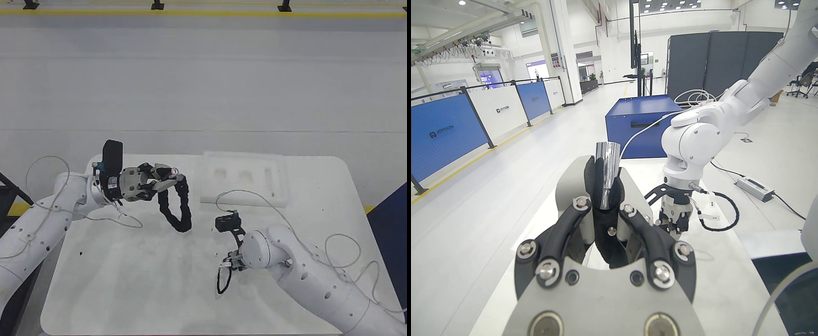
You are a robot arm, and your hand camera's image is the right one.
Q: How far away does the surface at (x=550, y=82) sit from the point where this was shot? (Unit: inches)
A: Approx. 204.6 in
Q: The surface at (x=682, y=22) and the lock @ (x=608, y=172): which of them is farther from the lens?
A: The surface at (x=682, y=22)
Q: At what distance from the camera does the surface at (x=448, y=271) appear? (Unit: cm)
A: Approx. 97.8 cm
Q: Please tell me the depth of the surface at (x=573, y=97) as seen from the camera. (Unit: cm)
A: Approx. 609.3 cm
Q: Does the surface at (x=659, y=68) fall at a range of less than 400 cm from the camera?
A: No
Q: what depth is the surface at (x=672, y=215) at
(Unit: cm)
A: Approx. 33.9 cm
